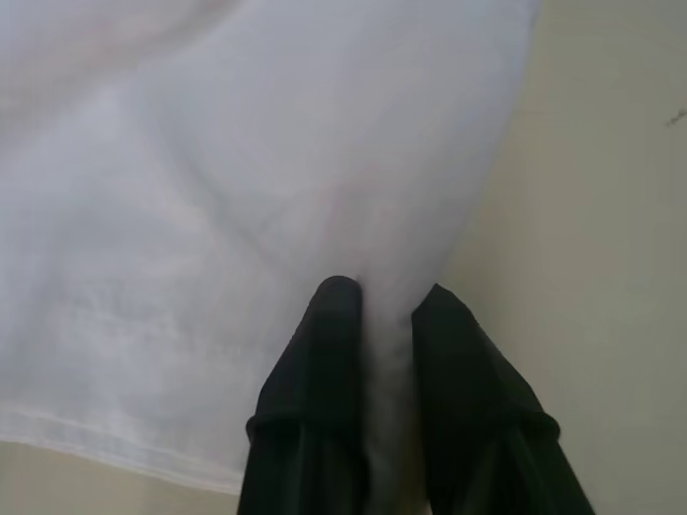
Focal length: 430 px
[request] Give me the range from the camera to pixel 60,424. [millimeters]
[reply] Roughly 101 millimeters
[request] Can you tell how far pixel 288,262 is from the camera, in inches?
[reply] Roughly 4.1 inches
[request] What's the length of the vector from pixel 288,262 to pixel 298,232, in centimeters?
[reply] Roughly 0.8 centimeters
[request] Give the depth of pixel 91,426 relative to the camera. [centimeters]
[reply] Roughly 10.0 centimeters
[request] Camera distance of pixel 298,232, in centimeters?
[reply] Roughly 10.6 centimeters
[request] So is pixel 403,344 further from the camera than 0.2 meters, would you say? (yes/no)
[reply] No
